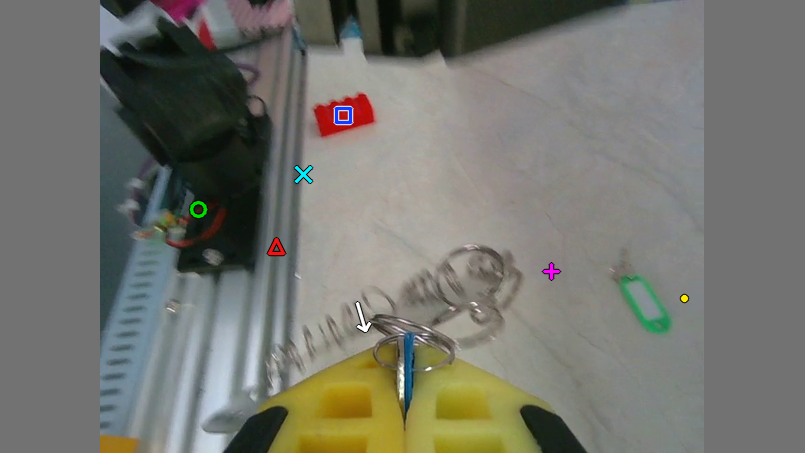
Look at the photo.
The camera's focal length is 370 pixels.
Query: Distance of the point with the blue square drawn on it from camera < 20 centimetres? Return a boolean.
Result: False
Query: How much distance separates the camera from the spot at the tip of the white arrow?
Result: The picture puts the spot at the tip of the white arrow at a depth of 28.7 centimetres.
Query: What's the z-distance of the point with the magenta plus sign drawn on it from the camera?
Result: From where the picture was taken, the point with the magenta plus sign drawn on it is about 30.6 centimetres away.
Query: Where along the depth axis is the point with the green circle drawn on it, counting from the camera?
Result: The point with the green circle drawn on it sits 34.3 centimetres from the camera.
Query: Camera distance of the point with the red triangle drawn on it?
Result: The camera is separated from the point with the red triangle drawn on it by 33.5 centimetres.
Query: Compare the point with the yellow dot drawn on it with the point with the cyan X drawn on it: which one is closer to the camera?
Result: From the camera's viewpoint, the closer of the point with the yellow dot drawn on it and the point with the cyan X drawn on it is the point with the yellow dot drawn on it.
